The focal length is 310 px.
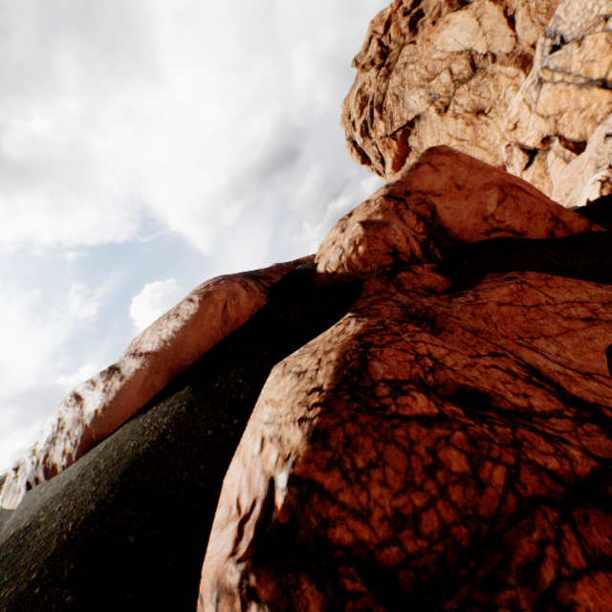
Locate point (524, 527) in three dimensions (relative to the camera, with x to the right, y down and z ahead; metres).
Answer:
(1.56, 1.58, 2.18)

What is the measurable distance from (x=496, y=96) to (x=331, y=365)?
33748 millimetres

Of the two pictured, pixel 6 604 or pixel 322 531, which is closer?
pixel 322 531

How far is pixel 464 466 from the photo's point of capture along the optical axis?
8.09ft

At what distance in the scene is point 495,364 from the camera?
396 cm

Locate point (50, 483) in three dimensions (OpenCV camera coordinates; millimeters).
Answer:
(-4349, 3016, 5203)

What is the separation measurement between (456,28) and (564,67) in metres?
15.5

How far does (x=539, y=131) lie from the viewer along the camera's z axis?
20.4 metres

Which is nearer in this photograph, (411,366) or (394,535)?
(394,535)

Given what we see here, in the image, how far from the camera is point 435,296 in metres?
5.48

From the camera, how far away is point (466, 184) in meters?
7.77

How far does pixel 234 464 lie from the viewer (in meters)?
3.42

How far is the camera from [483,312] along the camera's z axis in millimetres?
4844

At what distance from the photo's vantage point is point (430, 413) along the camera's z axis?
2.77 metres

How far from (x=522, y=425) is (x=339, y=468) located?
188 cm

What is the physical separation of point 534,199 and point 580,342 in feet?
15.6

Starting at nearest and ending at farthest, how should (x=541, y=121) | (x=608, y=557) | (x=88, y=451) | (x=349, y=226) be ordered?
1. (x=608, y=557)
2. (x=88, y=451)
3. (x=349, y=226)
4. (x=541, y=121)

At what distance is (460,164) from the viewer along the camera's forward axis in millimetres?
8148

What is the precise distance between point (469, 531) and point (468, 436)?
68cm

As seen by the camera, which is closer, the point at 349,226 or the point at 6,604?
the point at 6,604

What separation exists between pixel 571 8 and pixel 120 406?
28.9 m

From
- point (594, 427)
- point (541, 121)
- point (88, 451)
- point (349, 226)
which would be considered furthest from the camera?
point (541, 121)

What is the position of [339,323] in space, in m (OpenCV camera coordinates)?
(0.55, 0.28, 4.93)
